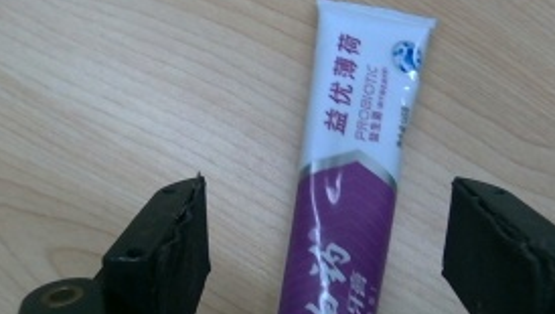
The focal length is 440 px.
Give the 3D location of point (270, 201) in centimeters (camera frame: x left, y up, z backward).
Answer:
(0.2, -1.7, -16.3)

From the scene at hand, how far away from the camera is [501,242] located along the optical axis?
0.252 feet

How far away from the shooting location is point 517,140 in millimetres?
171

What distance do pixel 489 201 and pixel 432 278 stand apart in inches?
3.28

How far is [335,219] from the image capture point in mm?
146

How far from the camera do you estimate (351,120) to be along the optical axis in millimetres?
154

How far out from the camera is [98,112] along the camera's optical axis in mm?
170

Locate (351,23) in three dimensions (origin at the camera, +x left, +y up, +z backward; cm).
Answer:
(-2.8, 5.0, -16.6)

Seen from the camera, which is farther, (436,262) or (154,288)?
(436,262)

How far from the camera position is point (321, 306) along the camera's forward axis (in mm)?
139

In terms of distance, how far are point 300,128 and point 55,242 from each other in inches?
3.87

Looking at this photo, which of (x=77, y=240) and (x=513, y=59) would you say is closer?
(x=77, y=240)

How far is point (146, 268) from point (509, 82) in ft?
0.543

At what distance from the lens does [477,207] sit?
86 millimetres

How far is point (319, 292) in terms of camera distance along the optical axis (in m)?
0.140

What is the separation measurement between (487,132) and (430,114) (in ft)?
0.077

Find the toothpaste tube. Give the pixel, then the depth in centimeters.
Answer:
[349, 211], 14.7 centimeters
